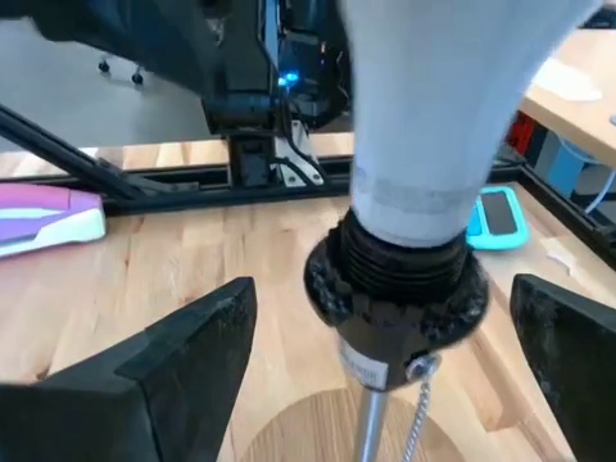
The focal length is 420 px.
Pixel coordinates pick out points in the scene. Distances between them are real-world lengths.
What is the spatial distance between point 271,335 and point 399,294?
267 millimetres

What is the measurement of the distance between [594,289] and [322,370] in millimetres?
290

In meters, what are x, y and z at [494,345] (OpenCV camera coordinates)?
(0.162, 0.099, 0.341)

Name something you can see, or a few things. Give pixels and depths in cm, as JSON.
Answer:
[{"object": "black socket", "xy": [397, 285], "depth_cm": 10.6}]

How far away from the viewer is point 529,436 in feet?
0.92

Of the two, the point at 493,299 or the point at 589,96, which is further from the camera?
the point at 589,96

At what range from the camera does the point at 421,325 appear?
0.11 meters

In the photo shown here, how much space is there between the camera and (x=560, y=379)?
0.268 ft

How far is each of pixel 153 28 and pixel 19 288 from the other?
381mm

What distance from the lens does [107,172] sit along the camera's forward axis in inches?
18.84

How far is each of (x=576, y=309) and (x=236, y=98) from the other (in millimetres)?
415

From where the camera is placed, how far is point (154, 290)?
0.41 m

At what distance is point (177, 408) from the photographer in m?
0.07

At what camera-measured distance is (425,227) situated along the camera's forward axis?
0.324ft

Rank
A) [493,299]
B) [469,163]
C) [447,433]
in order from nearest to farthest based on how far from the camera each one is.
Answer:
[469,163] < [447,433] < [493,299]

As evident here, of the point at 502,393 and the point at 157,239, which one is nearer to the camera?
the point at 502,393

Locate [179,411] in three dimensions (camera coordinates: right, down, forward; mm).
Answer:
(-20, 28, 65)

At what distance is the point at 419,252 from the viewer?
0.10 metres
